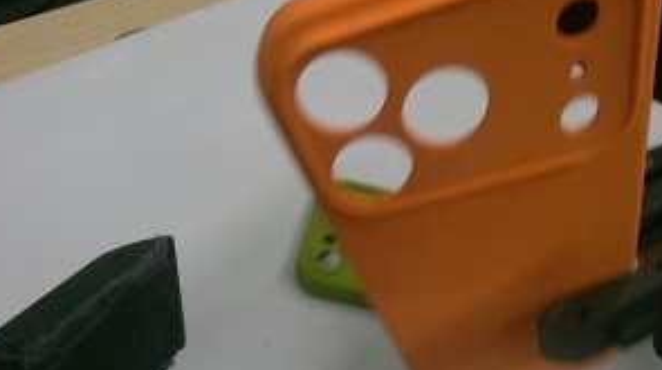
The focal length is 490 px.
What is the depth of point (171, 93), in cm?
32.5
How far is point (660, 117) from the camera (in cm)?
41.9
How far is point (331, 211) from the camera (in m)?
0.11
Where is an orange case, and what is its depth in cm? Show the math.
Position in the image: (483, 155)
Edge pixels: (306, 172), (642, 172)
Apparent span = 642 - 306 = 336 px
Physical span: about 7.8 cm
Distance from the camera = focal length * physical span / apparent span = 490 * 7.8 / 336 = 11.4 cm
